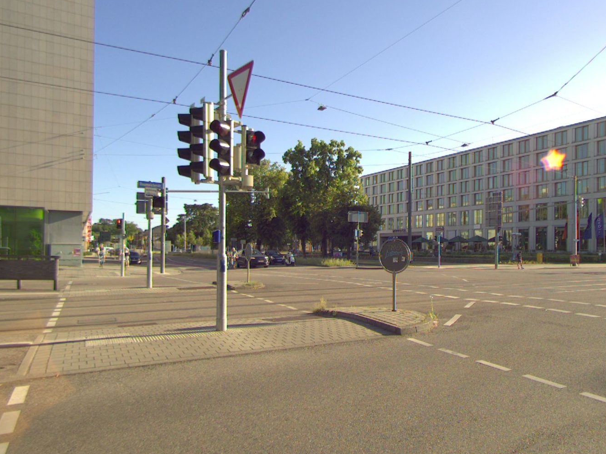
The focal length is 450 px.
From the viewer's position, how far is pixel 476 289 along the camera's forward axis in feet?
46.0

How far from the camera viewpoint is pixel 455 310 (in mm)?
9150

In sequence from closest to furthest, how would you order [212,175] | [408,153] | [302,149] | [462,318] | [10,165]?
[212,175] < [462,318] < [10,165] < [408,153] < [302,149]

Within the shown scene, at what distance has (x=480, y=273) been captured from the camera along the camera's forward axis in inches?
855

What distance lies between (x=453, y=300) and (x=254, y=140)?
650 centimetres

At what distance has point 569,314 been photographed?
29.0 feet

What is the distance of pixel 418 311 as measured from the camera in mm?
8022

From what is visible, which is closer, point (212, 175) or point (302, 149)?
point (212, 175)

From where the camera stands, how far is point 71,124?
118ft

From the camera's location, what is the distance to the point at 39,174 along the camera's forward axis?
115 feet

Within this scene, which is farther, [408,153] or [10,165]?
[408,153]

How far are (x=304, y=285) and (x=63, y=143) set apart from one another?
28.1m

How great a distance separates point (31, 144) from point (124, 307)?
3025 cm

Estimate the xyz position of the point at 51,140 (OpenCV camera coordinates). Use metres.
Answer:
(-18.70, -6.19, 35.51)

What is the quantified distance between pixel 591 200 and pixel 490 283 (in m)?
69.6

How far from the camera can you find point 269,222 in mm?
79539

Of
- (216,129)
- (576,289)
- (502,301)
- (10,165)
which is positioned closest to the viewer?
(216,129)

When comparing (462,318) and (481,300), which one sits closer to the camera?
(462,318)

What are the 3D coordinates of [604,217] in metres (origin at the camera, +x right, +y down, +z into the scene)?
(49.22, -1.46, 69.83)

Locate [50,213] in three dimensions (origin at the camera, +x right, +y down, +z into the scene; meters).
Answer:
(-18.93, -0.92, 35.57)

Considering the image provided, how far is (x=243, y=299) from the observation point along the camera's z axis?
1184 cm

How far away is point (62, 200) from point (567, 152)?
76.9 metres

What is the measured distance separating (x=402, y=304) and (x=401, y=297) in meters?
1.85
